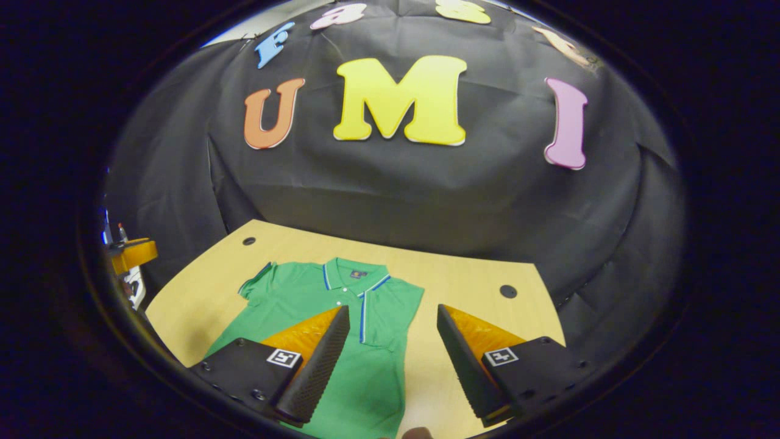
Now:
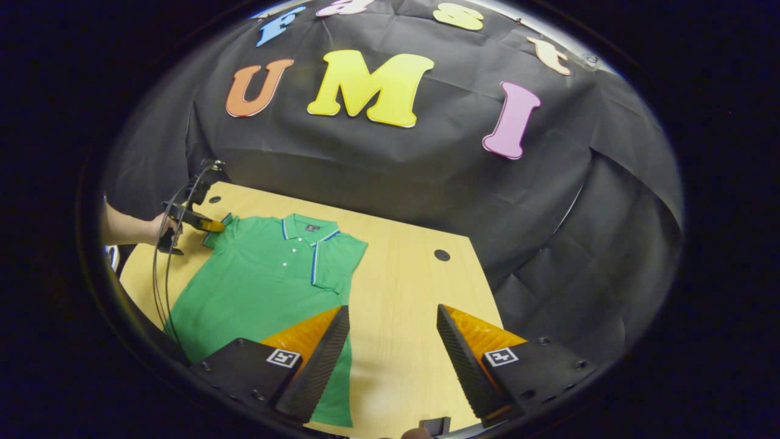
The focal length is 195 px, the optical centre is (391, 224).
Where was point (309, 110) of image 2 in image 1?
[336, 135]
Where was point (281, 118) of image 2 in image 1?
[307, 148]
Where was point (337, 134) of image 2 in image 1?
[375, 161]
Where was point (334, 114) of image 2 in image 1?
[366, 138]
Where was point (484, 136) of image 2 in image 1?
[546, 147]
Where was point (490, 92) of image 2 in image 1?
[537, 92]
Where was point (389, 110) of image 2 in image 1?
[430, 126]
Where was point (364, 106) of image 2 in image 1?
[400, 124]
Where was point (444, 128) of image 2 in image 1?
[499, 142]
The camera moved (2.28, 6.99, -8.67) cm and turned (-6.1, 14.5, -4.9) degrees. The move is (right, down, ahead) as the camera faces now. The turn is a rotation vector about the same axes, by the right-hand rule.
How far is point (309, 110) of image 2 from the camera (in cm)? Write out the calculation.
In image 1: (336, 135)
Lens distortion: too large to triangulate
Estimated depth ≈ 47.9 cm
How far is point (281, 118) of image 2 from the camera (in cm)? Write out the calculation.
In image 1: (307, 148)
Lens distortion: too large to triangulate
Estimated depth ≈ 48.7 cm
